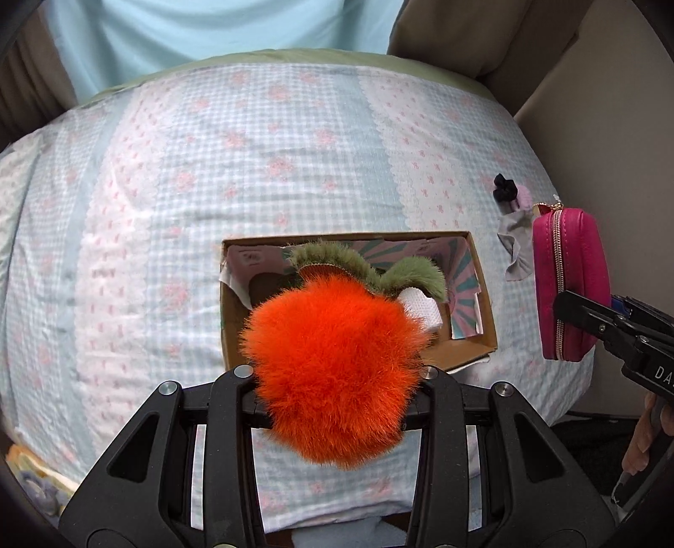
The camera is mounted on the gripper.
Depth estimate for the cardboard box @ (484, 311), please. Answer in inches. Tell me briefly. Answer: The cardboard box @ (484, 311) sits about 11.8 inches away.
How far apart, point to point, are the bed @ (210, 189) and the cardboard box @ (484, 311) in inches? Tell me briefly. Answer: Best guess: 17.7 inches.
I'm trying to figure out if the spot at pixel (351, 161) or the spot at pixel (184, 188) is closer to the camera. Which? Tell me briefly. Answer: Closer: the spot at pixel (184, 188)
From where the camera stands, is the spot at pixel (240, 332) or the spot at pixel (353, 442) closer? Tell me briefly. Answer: The spot at pixel (353, 442), it seems.
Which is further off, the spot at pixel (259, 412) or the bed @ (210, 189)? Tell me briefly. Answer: The bed @ (210, 189) is the farther one.
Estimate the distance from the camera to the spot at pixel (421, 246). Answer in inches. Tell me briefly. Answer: It's about 13.1 inches away.
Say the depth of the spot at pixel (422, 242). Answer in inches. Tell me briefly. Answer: Depth: 12.6 inches.
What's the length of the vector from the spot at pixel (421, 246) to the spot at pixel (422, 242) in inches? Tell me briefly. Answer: It comes to 0.5 inches.
